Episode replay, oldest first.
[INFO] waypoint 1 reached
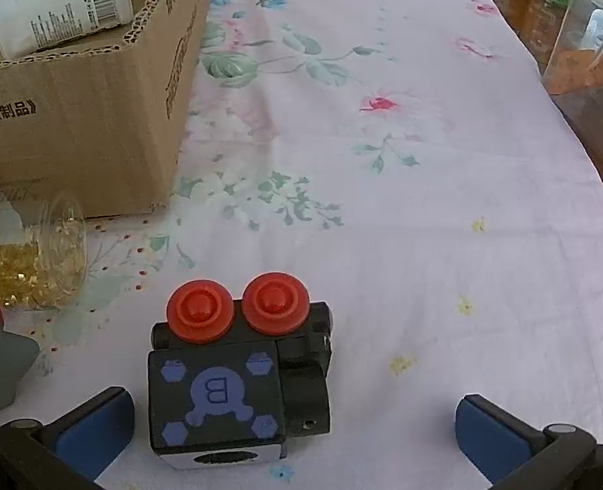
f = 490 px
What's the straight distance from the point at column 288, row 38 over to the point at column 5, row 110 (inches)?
About 7.4 in
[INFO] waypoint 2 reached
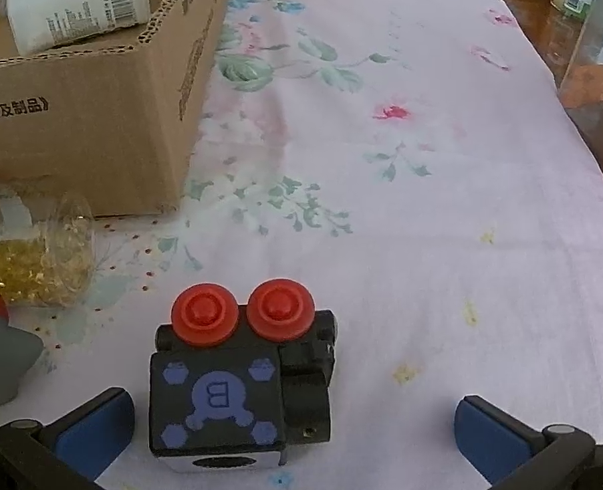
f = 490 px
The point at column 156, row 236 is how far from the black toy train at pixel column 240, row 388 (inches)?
About 3.5 in
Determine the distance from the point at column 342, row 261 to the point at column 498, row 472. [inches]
About 3.9 in
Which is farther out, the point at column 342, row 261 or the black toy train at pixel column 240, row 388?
The point at column 342, row 261
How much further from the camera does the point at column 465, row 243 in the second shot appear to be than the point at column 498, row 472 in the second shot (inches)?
About 3.6 in
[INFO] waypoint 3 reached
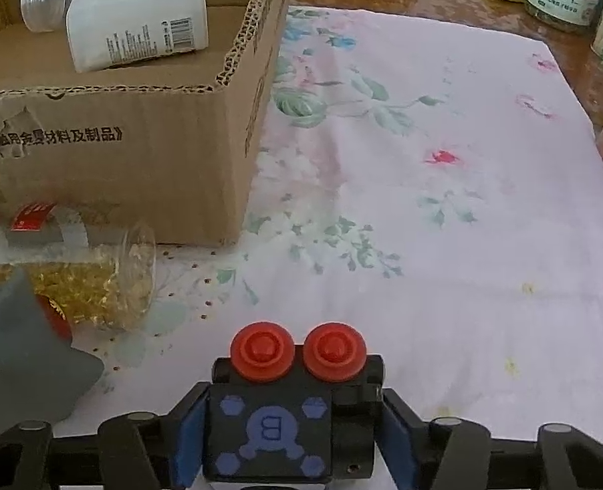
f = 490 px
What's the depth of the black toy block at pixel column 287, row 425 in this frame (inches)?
About 4.7 in
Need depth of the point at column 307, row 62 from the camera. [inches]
About 12.2 in
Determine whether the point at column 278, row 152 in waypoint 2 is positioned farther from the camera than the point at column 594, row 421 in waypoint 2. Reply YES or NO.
YES
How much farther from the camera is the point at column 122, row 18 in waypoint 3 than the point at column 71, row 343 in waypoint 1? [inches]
3.8 in
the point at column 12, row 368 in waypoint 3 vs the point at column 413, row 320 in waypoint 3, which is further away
The point at column 413, row 320 in waypoint 3
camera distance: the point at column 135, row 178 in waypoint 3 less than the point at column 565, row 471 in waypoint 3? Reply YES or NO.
NO
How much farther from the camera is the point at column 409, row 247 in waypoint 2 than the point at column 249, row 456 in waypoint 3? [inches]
3.0 in
